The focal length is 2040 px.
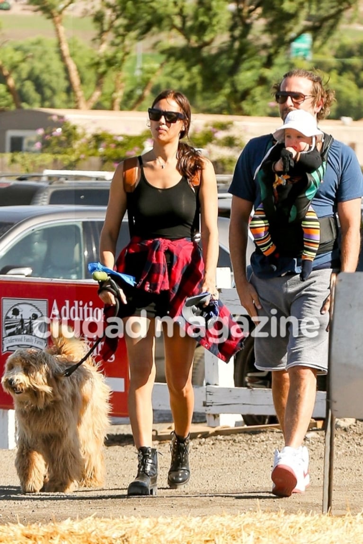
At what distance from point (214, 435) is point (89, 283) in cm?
170

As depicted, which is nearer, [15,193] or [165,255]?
[165,255]

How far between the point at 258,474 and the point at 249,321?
3232mm

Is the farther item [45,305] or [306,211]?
[45,305]

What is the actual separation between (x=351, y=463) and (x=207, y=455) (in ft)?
5.37

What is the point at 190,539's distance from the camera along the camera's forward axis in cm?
745

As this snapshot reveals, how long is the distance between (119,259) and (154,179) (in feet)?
1.60

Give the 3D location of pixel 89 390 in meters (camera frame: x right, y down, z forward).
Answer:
(-0.56, 0.71, 12.34)

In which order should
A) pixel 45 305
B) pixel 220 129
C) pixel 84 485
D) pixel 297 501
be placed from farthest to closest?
1. pixel 220 129
2. pixel 45 305
3. pixel 84 485
4. pixel 297 501

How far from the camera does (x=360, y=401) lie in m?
8.82

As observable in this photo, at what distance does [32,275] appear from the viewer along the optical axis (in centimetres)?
1742

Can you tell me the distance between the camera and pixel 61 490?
12.1m

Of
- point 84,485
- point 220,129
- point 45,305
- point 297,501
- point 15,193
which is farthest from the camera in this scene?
point 220,129

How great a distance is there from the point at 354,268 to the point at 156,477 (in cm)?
161

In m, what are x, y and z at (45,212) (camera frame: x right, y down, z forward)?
(-1.19, -0.52, 17.80)

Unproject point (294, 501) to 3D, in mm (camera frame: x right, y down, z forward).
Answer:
(546, 1108, 9859)

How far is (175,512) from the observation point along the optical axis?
9352 millimetres

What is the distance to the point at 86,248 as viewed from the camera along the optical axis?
1791 centimetres

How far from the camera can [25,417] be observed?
39.8 feet

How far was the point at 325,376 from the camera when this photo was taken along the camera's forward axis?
55.3 feet

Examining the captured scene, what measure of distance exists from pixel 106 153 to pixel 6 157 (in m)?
14.7

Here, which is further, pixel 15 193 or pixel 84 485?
pixel 15 193

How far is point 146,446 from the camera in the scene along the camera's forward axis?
10867 mm
